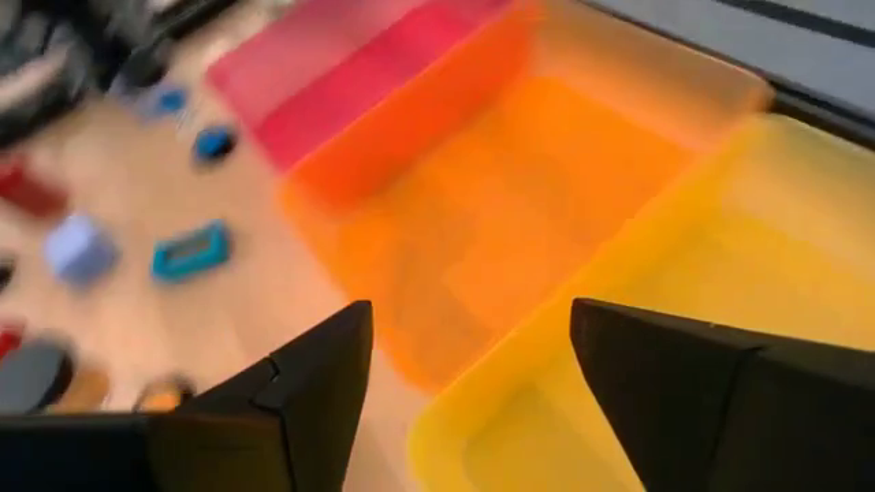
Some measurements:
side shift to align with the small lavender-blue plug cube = left: 12.5 inches
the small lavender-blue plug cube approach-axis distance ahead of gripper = 10.1 inches
